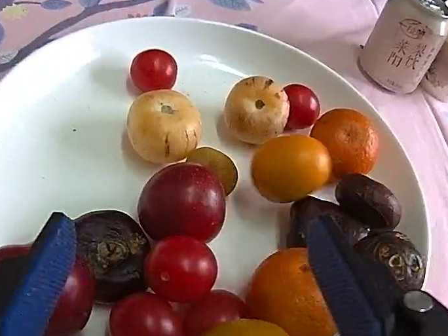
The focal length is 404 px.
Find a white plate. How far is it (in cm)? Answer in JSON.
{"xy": [39, 133], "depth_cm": 21.9}
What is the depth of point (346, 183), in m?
0.202
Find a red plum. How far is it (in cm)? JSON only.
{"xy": [181, 200], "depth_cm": 16.9}
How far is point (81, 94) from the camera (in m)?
0.249
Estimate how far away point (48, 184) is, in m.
0.204
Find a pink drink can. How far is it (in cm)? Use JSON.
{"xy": [406, 38], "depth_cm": 30.4}
